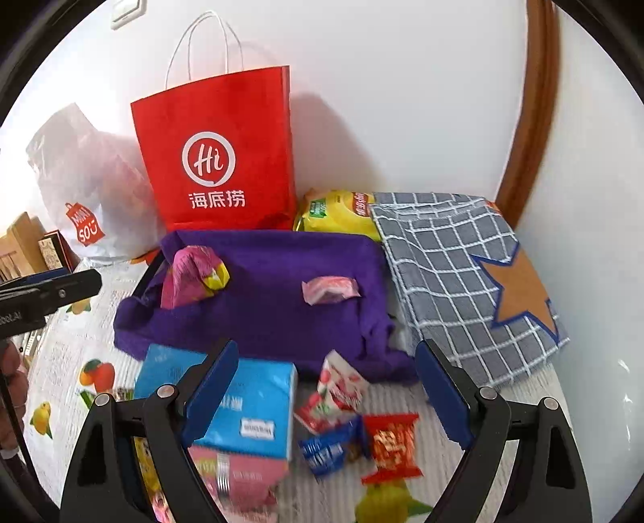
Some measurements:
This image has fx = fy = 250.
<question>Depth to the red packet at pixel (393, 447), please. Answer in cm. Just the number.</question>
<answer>17.6</answer>
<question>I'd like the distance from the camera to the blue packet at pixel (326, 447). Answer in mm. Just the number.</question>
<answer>170</answer>
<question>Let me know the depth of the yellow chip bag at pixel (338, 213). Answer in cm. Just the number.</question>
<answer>39.0</answer>
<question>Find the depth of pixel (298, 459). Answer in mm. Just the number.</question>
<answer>186</answer>
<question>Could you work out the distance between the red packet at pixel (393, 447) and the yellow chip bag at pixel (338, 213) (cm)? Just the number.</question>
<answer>33.2</answer>
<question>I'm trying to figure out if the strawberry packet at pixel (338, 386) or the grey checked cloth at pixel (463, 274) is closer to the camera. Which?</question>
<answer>strawberry packet</answer>
